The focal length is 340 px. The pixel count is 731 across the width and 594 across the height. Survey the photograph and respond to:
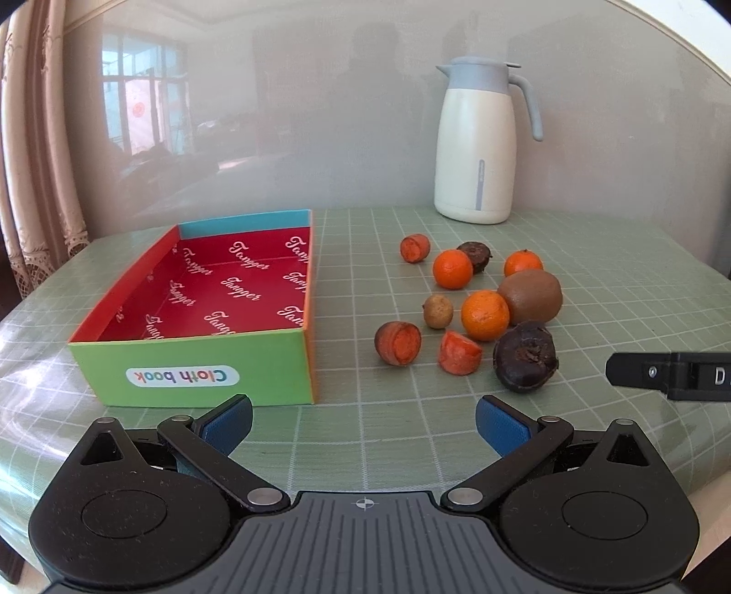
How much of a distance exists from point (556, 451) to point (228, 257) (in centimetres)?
37.8

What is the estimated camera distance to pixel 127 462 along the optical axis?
2.42 inches

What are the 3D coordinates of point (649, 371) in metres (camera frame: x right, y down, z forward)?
(0.134, 0.026, 0.118)

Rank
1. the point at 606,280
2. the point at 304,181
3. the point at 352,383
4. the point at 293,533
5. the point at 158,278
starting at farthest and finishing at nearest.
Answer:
1. the point at 304,181
2. the point at 606,280
3. the point at 158,278
4. the point at 352,383
5. the point at 293,533

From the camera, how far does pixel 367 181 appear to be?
562mm

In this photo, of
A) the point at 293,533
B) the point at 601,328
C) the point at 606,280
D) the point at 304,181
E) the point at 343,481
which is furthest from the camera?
the point at 304,181

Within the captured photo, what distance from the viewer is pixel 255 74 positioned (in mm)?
447

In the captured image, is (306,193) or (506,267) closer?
(506,267)

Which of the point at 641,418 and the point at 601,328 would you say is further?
the point at 601,328

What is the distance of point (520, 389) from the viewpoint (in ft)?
0.65

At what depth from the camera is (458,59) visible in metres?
0.37

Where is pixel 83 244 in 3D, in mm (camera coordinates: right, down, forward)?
(-588, -151, 519)

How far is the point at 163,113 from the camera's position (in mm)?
460

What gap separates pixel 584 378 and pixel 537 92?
547mm

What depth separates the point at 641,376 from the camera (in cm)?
12.3

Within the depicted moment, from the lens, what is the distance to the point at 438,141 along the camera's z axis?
0.46 metres

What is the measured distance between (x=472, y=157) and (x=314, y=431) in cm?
42.1

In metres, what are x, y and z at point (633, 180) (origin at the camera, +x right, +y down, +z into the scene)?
(0.599, -0.306, 0.541)

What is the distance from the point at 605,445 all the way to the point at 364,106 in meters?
0.58

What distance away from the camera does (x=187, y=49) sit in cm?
40.0

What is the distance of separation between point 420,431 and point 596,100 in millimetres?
712

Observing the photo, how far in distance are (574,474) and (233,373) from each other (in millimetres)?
168

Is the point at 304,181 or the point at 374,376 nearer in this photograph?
the point at 374,376
